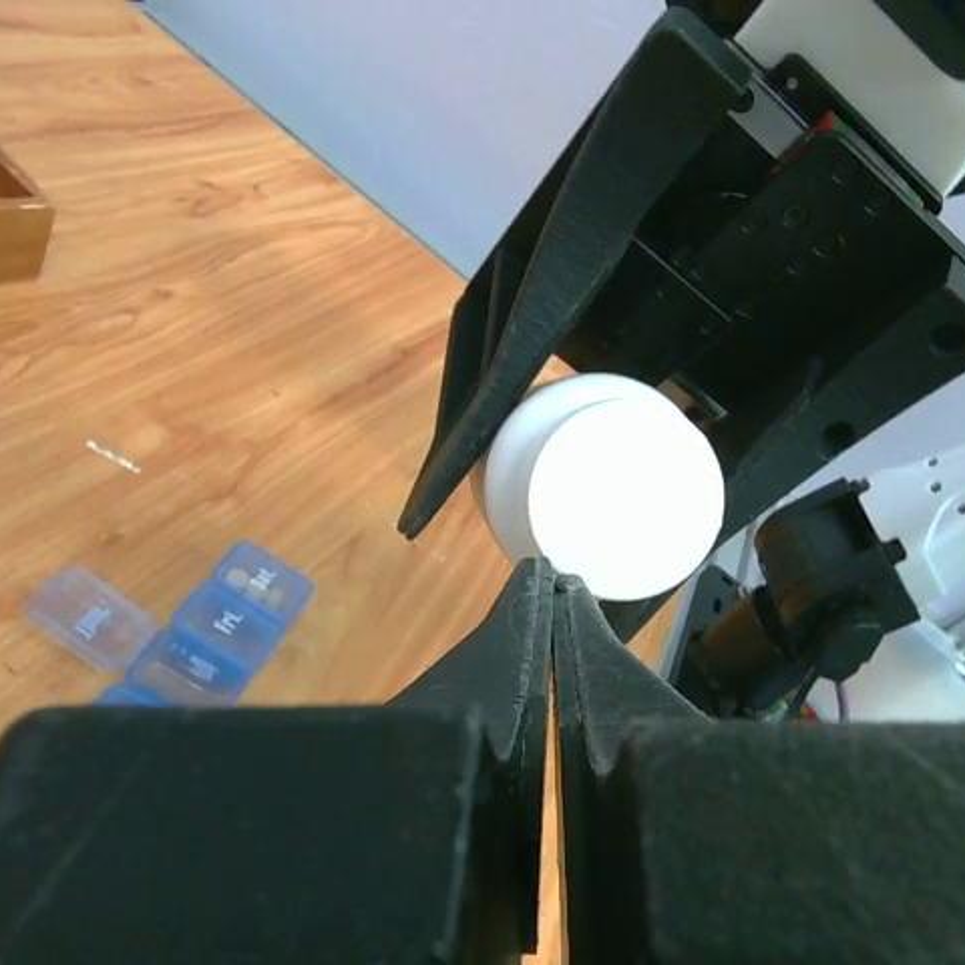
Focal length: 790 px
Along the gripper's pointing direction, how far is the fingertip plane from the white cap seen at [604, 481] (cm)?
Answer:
1.4 cm
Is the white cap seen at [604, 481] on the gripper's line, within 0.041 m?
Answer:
yes
